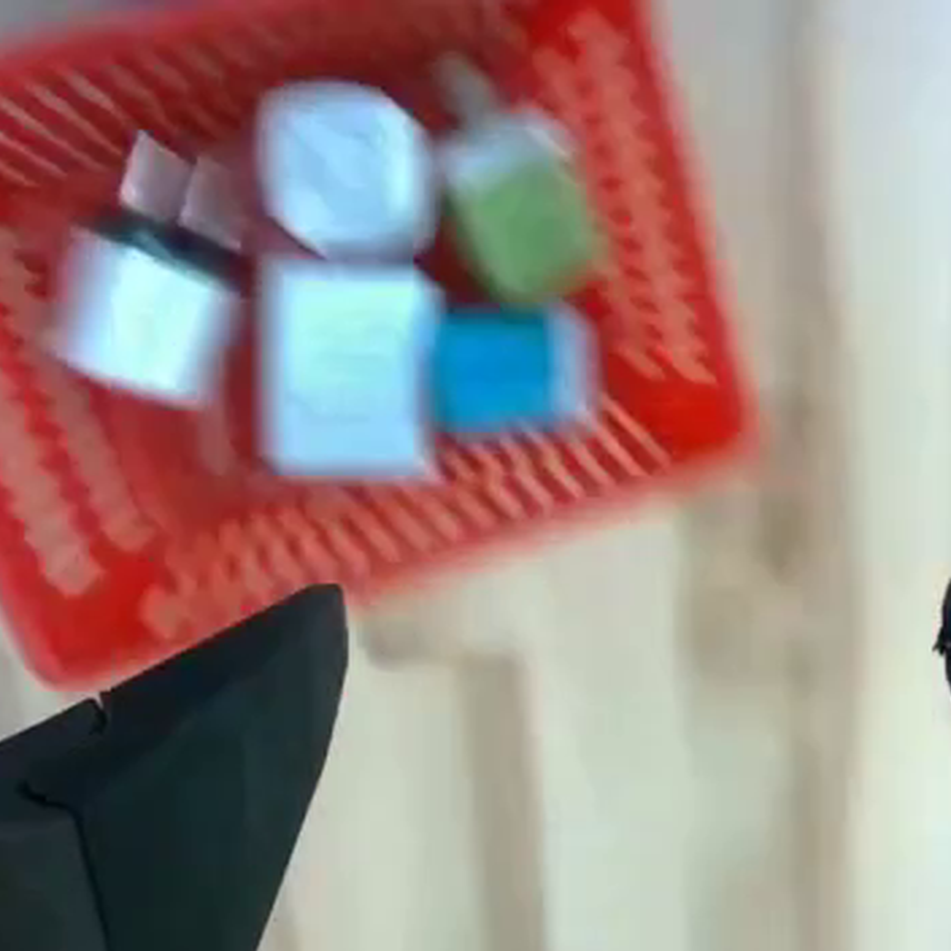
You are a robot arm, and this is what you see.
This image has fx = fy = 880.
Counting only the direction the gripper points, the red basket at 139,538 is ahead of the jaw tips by 9.5 centimeters.
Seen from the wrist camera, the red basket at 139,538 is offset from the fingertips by 11.7 centimeters to the left.
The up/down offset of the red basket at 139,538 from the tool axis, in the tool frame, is 3.0 centimeters down.
